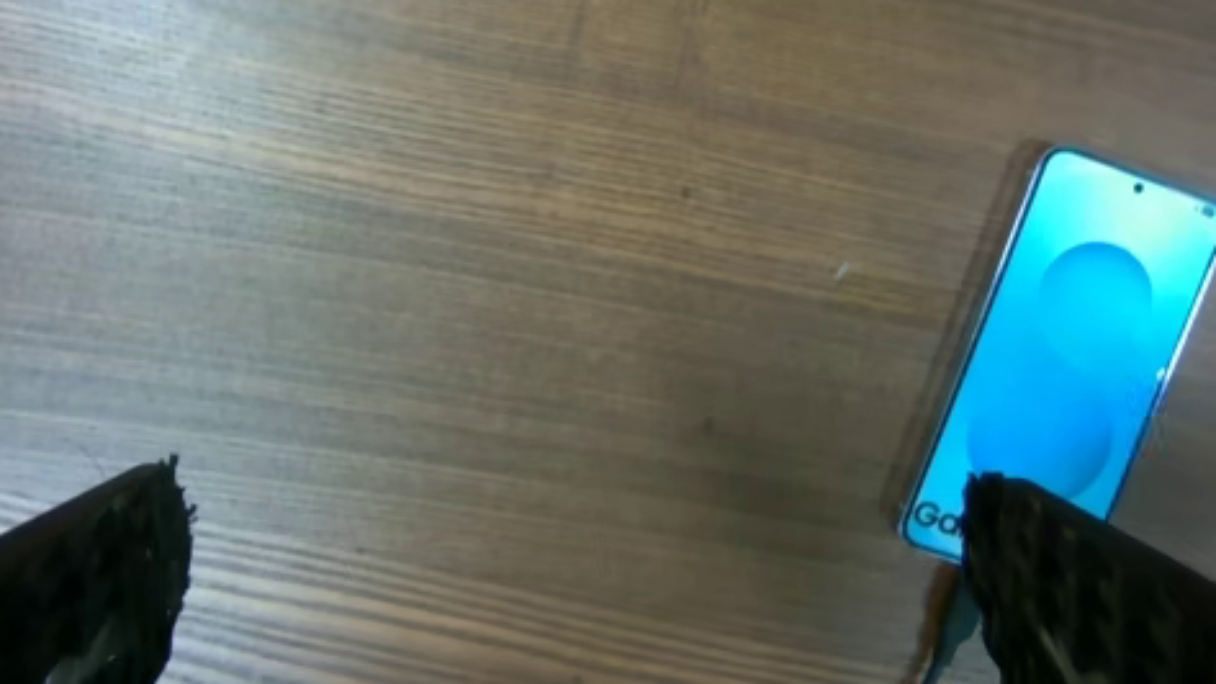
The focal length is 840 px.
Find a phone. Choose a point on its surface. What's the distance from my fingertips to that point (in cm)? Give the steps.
Where the fingertips would meet: at (584, 518), depth ≈ 9.5 cm
Phone: at (1109, 261), depth ≈ 28.1 cm
Ahead = object depth − fingertip depth = 28.1 − 9.5 = 18.6 cm
Right of the fingertips ≈ 17.6 cm
Down from the fingertips ≈ -2.1 cm
Straight-line distance = √(ahead² + right² + down²) = √(18.6² + 17.6² + (-2.1)²) = 25.7 cm
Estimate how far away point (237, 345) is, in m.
0.276
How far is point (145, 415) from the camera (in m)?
0.276
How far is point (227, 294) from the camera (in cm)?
27.4
